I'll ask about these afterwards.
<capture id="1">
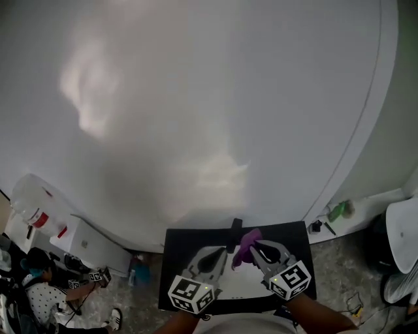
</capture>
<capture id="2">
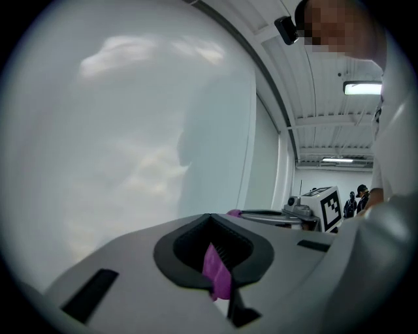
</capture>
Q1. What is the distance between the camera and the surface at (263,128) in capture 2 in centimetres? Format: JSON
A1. {"value_cm": 133.3}

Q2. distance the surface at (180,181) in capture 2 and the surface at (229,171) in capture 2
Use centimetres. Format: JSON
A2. {"value_cm": 27.5}

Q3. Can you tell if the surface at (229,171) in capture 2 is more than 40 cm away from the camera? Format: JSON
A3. {"value": true}

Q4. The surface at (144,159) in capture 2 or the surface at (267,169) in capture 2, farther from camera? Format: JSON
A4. {"value": "surface at (267,169) in capture 2"}

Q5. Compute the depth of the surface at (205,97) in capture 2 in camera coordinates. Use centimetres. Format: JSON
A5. {"value_cm": 40.2}

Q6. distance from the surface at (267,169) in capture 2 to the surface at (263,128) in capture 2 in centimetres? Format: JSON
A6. {"value_cm": 64.6}

